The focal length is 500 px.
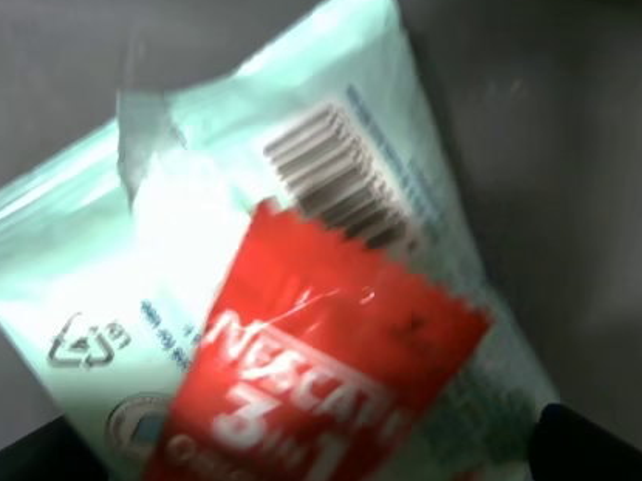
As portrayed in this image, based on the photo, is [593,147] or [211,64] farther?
[593,147]

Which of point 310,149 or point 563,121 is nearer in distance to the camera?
point 310,149

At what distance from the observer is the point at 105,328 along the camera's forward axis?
73 mm

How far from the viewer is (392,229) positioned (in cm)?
8.2

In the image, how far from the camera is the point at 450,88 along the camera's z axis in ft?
0.336

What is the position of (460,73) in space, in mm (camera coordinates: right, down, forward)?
(28, -34, 102)

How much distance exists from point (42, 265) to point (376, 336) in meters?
0.050

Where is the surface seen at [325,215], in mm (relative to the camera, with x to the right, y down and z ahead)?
(1, -4, 79)

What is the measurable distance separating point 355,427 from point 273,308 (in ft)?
0.071

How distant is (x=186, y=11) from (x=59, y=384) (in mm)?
65

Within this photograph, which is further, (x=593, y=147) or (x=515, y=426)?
(x=593, y=147)

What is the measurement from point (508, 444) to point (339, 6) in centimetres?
8.4

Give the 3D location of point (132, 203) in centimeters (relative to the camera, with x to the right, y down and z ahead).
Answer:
(-2.8, -0.6, 7.5)

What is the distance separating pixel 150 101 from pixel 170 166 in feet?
0.052

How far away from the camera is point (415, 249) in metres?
0.082

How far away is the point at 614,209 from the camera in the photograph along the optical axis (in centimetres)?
11.6

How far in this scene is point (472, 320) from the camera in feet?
0.234

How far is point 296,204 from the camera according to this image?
78 millimetres

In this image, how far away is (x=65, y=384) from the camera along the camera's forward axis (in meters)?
0.073

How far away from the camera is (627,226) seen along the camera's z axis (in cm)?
11.7
